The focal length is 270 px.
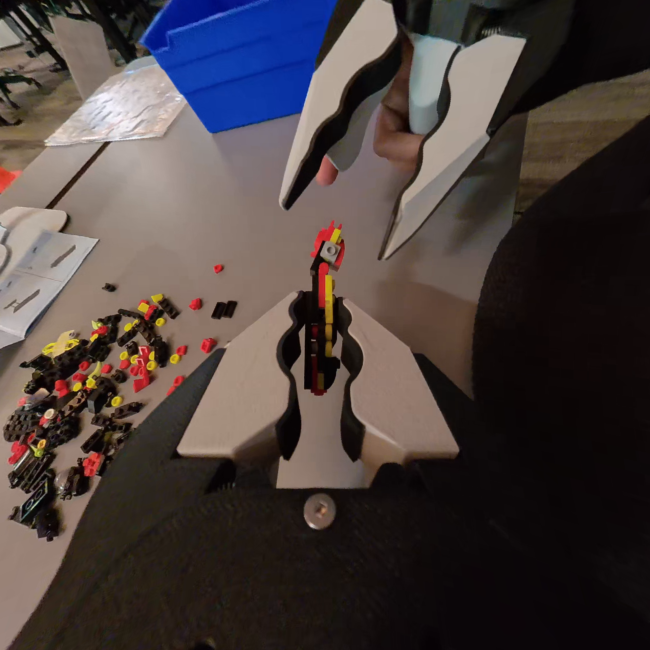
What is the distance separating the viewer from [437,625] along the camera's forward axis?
1.51 inches

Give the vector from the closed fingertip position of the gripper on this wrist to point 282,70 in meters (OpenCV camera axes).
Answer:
(-0.047, -0.268, 0.149)

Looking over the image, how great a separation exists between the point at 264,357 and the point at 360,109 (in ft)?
0.47

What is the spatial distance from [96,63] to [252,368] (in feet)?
9.56

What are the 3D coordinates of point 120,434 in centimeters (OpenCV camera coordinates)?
(-15.9, 8.5, 21.2)

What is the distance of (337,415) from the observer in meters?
0.18

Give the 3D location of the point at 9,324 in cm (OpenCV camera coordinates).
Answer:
(-34.6, -0.1, 29.9)

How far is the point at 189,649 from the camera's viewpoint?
1.44 inches

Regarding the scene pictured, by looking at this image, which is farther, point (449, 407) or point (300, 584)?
point (449, 407)

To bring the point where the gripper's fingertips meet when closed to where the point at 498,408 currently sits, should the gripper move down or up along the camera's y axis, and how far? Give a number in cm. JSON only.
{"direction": "down", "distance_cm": 6.0}

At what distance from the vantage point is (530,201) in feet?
3.35

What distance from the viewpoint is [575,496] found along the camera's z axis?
113 millimetres

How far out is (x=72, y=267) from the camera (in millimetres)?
323

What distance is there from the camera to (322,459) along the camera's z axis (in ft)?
0.57

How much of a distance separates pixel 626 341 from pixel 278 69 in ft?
1.27

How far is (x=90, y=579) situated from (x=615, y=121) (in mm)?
1796

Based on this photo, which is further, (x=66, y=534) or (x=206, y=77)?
(x=206, y=77)

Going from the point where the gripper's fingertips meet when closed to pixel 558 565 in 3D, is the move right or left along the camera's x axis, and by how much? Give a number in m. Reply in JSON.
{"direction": "right", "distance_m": 0.040}

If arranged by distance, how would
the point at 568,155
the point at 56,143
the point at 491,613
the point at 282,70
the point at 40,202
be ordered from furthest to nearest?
the point at 568,155
the point at 56,143
the point at 40,202
the point at 282,70
the point at 491,613

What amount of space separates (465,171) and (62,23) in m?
2.86

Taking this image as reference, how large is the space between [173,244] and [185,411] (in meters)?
0.28

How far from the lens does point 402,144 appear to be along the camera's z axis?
18.4 centimetres

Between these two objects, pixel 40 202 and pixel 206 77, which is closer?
pixel 206 77

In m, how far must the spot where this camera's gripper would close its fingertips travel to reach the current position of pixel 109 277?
0.28

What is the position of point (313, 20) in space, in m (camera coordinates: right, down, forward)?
(-0.011, -0.291, 0.261)

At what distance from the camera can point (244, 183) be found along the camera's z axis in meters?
0.31

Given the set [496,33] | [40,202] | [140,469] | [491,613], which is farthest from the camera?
[40,202]
